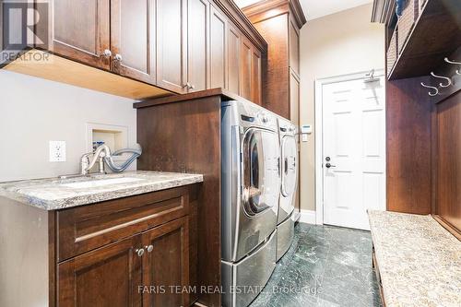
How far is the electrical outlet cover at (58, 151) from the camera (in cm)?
137.5
